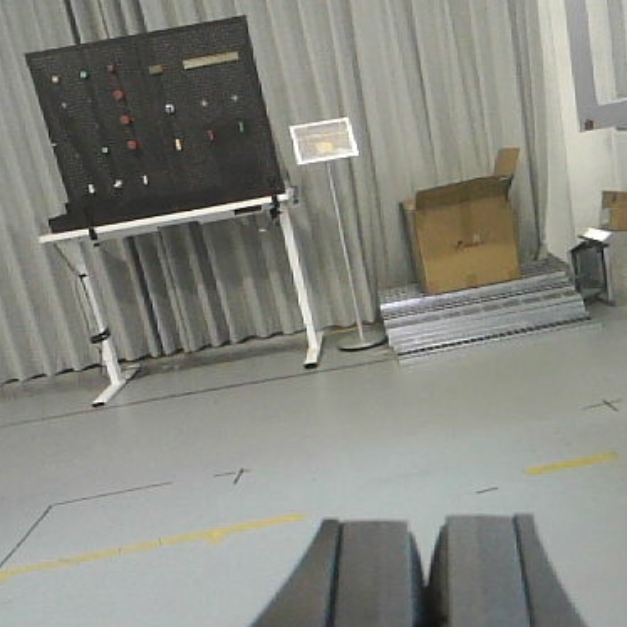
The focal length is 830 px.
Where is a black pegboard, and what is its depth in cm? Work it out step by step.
Location: (155, 114)
Edges: (51, 140), (263, 104)
Apparent size = sqrt((263 - 51)^2 + (140 - 104)^2) = 215 px
True size ≈ 95.9 cm
Depth = focal length * true size / apparent size = 830 * 95.9 / 215 = 370.2 cm
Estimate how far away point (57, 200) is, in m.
4.506
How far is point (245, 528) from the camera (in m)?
2.408
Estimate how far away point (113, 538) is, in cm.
249.9
